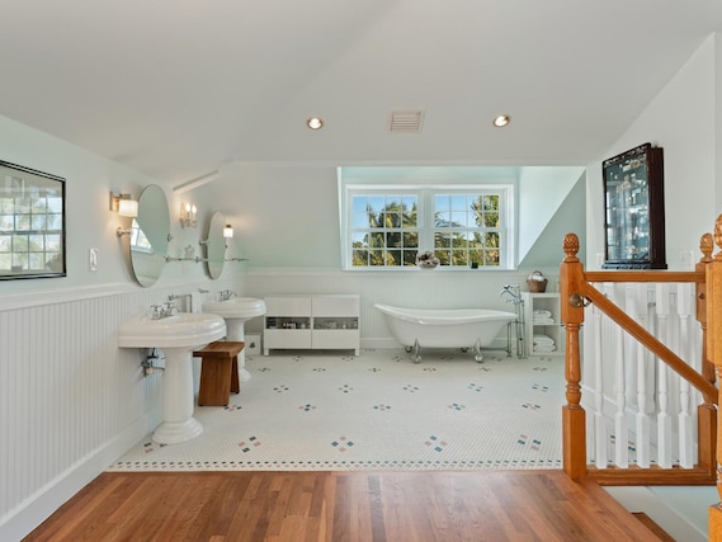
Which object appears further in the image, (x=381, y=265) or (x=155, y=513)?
(x=381, y=265)

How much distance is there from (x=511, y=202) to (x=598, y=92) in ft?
9.44

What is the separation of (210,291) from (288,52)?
2628mm

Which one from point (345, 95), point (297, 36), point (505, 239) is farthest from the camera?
point (505, 239)

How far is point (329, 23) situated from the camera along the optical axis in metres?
2.07

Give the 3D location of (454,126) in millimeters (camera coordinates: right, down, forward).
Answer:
(672, -1036, 2954)

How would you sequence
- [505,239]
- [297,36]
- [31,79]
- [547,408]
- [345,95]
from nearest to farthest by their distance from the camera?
[31,79]
[297,36]
[345,95]
[547,408]
[505,239]

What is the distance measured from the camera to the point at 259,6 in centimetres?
176

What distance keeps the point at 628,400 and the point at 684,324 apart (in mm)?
1020

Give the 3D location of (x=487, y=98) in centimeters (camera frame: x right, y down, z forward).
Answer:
(84, -115, 274)

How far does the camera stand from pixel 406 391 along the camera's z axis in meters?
3.70

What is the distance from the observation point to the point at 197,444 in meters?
2.61

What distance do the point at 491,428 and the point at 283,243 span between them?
325 centimetres

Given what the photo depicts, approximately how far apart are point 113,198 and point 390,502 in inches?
91.4

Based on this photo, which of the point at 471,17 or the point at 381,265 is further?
the point at 381,265

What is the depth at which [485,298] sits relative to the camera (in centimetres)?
541

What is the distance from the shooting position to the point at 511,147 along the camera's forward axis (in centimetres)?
316

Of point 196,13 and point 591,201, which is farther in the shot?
point 591,201

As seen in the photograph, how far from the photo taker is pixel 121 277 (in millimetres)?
2573

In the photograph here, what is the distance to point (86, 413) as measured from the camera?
7.17ft

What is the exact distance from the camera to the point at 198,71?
202cm

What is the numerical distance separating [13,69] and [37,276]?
87 centimetres

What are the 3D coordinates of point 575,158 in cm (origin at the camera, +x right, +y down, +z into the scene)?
(170, -89, 329)
